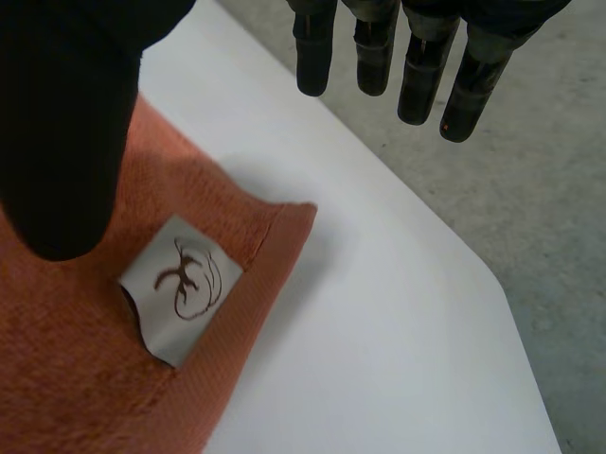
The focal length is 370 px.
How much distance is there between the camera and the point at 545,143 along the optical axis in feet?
1.625

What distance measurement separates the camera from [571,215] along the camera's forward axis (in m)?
0.517

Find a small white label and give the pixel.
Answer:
(181, 288)

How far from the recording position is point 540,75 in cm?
46.8

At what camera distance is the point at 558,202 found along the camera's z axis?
518mm

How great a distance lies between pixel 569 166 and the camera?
1.621 ft

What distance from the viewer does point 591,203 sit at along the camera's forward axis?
1.644ft
